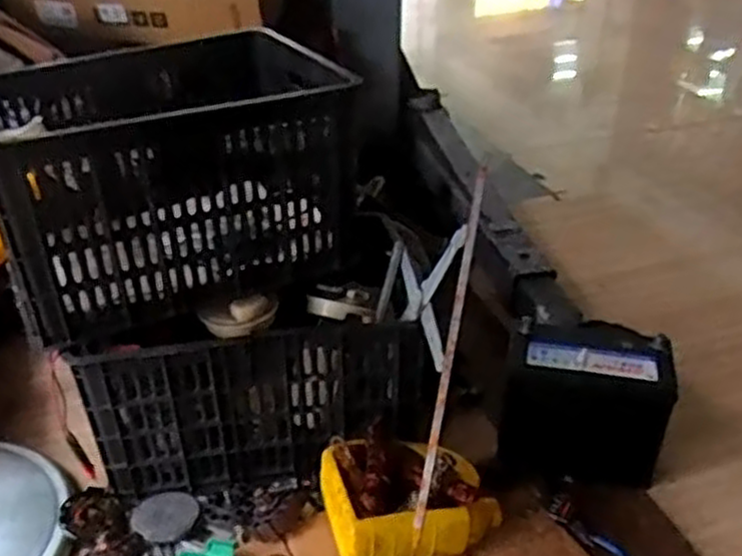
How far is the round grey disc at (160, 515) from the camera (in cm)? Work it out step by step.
Endpoints: (130, 517), (199, 517)
Actual size ≈ 10.1 cm
Size in the image = 199 − 130 = 69 px
Focal length ≈ 760 px
Depth = focal length × actual size / size in the image = 760 × 10.1 / 69 = 111.2 cm
